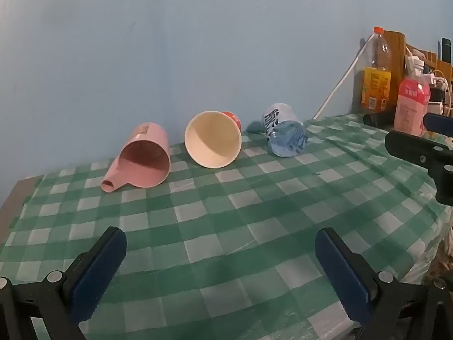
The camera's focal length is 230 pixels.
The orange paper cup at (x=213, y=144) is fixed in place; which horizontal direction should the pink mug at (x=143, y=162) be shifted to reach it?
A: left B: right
B
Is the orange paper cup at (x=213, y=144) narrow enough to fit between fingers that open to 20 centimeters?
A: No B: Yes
B
